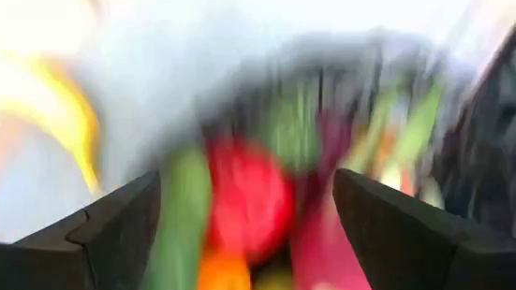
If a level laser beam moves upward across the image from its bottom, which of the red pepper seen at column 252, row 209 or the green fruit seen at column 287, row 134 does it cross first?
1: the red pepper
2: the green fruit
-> 1
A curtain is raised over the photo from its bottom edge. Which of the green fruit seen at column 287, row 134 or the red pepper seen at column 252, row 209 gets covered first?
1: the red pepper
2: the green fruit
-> 1
